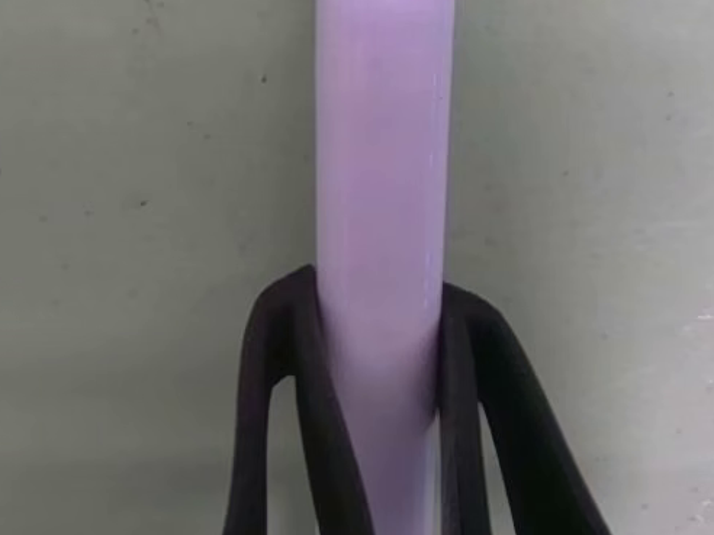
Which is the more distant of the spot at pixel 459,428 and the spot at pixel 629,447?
spot at pixel 629,447
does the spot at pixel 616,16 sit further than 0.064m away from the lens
Yes
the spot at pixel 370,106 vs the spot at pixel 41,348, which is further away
spot at pixel 41,348
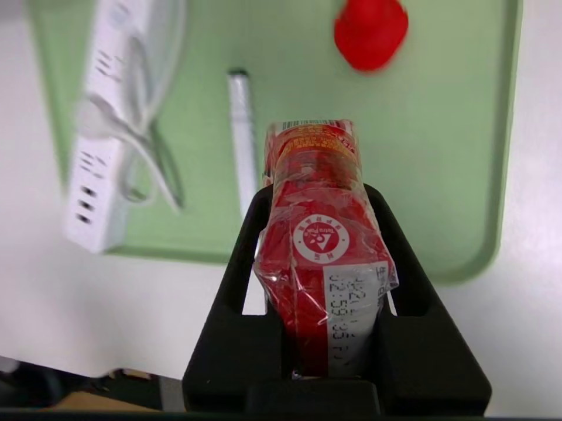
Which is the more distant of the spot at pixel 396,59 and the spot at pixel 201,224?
spot at pixel 201,224
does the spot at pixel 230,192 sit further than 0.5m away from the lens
No
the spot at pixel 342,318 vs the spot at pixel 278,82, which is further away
spot at pixel 278,82
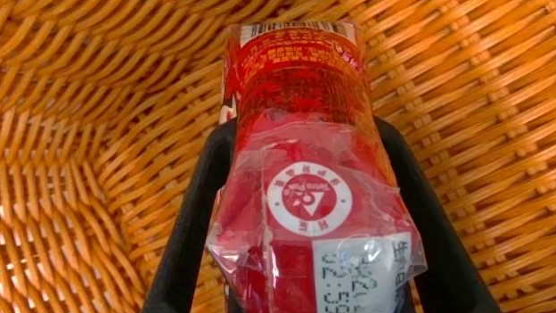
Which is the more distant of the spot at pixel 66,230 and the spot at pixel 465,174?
spot at pixel 66,230
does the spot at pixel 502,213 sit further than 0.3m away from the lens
No
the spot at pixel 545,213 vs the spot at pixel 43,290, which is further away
spot at pixel 43,290
